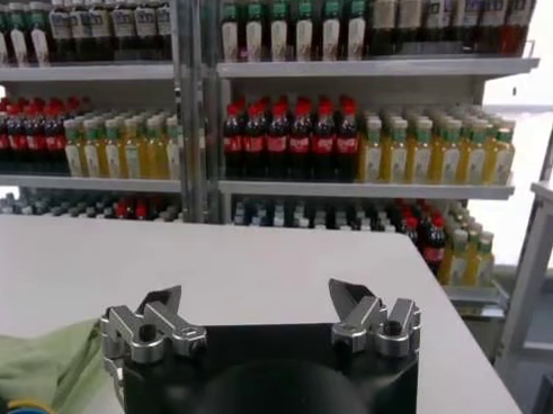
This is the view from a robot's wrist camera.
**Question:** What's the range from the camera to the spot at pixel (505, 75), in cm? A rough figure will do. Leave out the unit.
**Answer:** 120

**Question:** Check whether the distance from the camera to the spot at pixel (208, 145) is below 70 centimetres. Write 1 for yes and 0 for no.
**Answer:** 0

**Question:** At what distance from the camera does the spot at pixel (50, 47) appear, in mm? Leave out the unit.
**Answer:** 1155

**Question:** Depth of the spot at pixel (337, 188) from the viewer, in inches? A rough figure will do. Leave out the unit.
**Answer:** 45

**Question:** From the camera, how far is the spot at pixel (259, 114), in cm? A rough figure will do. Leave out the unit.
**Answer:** 115

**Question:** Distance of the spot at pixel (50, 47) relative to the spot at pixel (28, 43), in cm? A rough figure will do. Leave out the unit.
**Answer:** 7

